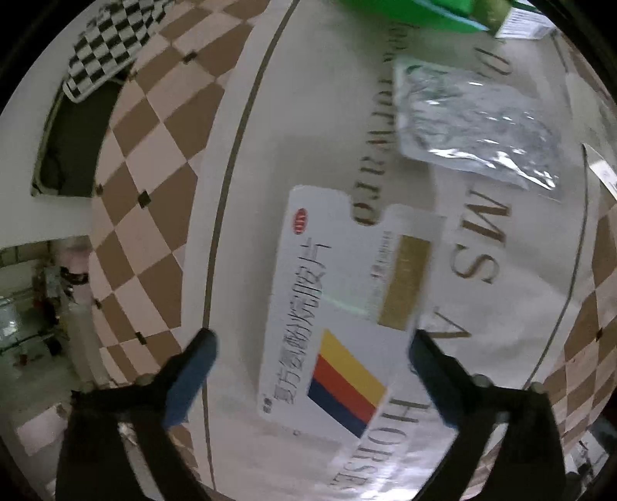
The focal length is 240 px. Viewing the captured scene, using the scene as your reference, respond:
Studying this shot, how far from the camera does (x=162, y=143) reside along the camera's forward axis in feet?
0.760

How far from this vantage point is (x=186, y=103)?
0.214 meters
